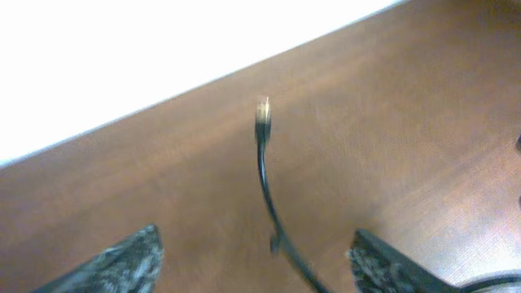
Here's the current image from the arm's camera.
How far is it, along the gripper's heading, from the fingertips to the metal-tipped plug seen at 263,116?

36.5 centimeters

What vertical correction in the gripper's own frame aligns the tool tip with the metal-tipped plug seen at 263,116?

down 8.3 centimeters

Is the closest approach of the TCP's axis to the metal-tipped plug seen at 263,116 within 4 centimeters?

no

